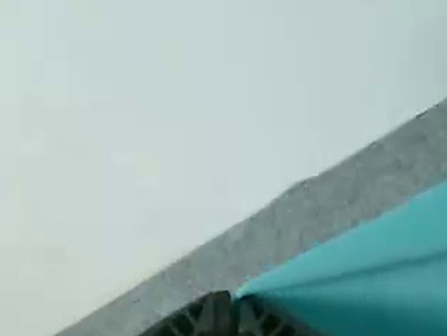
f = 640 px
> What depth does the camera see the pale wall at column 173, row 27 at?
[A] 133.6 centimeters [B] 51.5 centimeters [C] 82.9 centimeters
B
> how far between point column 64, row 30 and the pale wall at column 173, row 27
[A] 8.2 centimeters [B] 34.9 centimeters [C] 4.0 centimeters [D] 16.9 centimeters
A
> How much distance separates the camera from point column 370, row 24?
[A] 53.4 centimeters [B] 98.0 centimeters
A
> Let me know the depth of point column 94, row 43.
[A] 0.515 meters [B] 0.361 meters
A
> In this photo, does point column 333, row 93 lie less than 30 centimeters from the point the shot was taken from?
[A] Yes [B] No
B
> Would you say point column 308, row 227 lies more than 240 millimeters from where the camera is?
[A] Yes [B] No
A
